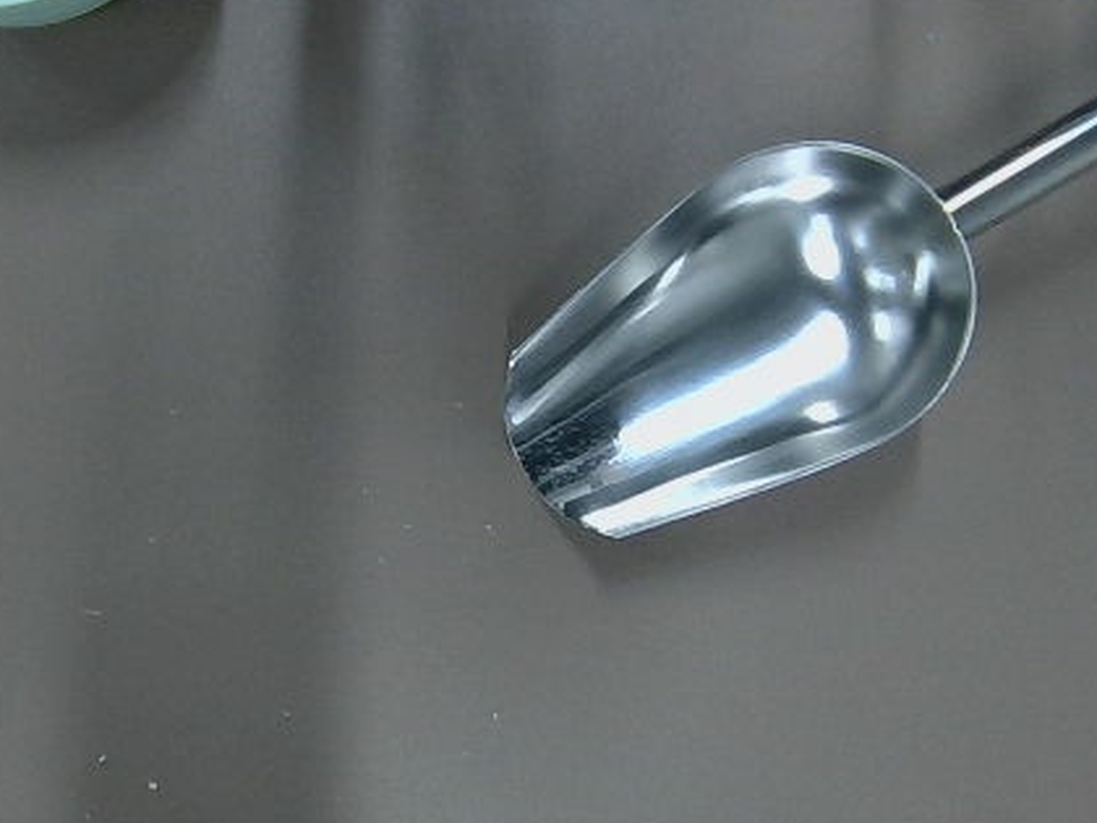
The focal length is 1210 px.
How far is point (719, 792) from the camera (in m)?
0.399
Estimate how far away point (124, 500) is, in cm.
41.5
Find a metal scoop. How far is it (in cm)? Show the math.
Pixel: (784, 320)
Edge pixels: (831, 145), (937, 398)
Span in the image = sqrt((937 - 831)^2 + (398 - 145)^2) = 274 px
Real span: about 8.5 cm
Depth = focal length * real span / span in the image = 1210 * 8.5 / 274 = 37.5 cm
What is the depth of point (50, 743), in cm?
41.0
